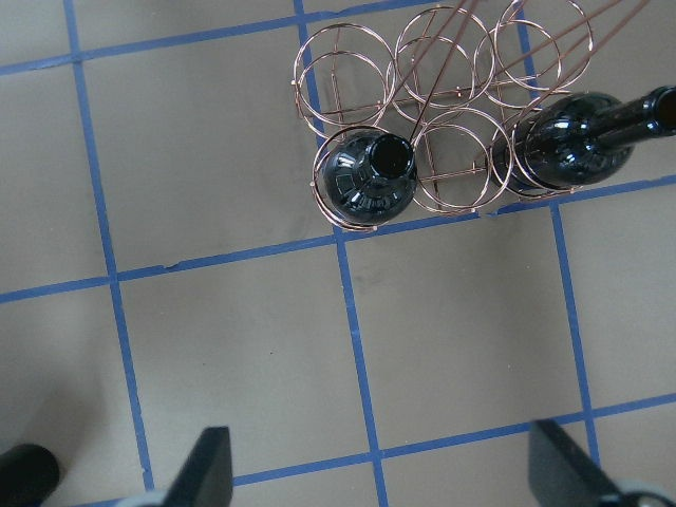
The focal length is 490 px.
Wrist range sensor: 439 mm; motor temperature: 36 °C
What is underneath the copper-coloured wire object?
The wire object is on a pale surface marked with a grid of blue lines.

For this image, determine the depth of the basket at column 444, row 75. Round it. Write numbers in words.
Fifty-three centimetres.

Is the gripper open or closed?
It is open.

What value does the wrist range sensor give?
439 mm

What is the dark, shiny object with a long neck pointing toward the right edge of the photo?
It is a dark glass bottle.

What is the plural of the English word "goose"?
The plural of "goose" is "geese".

